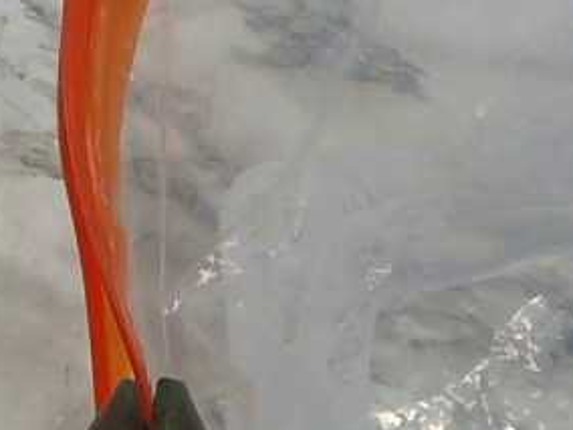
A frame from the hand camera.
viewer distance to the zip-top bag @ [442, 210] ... 29.6 centimeters
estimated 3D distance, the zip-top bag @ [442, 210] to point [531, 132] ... 4.7 centimeters
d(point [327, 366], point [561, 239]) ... 10.2 centimeters
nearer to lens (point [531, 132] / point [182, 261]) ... point [182, 261]
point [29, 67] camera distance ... 26.1 centimeters
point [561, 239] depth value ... 30.8 centimeters
